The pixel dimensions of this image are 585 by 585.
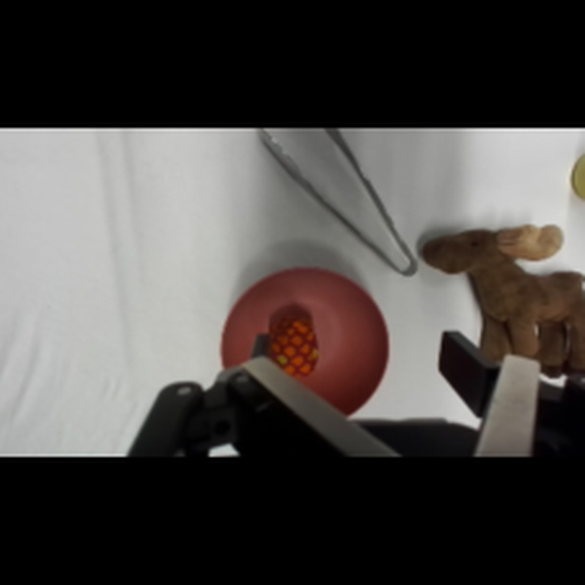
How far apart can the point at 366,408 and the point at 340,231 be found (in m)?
0.228

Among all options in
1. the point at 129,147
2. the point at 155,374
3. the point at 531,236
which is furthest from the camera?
the point at 155,374

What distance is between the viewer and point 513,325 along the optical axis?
0.348 meters

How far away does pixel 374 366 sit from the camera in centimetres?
34.7

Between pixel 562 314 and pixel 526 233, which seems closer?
pixel 526 233

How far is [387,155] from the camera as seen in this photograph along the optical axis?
1.147ft

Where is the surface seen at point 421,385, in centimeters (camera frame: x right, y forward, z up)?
(16.4, 40.3, -11.4)

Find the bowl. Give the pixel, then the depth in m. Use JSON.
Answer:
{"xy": [356, 327], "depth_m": 0.368}

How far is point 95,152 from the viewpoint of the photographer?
344 mm

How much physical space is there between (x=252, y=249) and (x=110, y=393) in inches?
9.95

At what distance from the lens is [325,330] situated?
0.384 meters

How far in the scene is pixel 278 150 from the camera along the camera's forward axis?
0.346m

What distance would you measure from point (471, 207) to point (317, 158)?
0.185 metres

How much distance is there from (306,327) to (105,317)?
0.242 m

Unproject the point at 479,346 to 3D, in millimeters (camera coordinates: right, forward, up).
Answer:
(231, 394, -62)

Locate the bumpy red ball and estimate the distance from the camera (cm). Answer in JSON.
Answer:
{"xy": [296, 343], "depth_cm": 33.6}

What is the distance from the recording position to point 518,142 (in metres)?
0.350

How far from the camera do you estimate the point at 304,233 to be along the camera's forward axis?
0.364 metres

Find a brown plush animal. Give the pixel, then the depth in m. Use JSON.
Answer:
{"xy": [515, 291], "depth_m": 0.331}

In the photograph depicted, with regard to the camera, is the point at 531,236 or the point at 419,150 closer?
the point at 531,236
